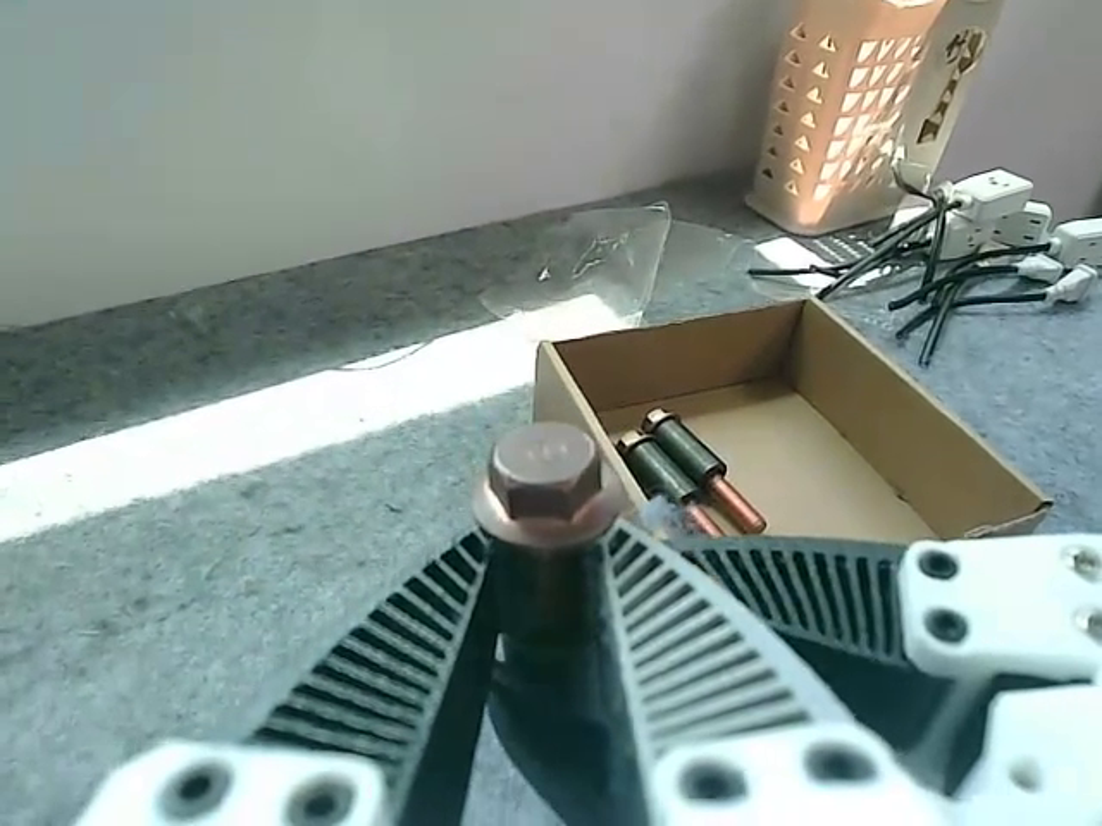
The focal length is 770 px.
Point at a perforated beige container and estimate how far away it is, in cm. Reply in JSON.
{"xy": [851, 52], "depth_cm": 52.2}
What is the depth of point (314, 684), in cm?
8.8
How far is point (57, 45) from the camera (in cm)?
36.7
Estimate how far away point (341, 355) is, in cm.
42.2
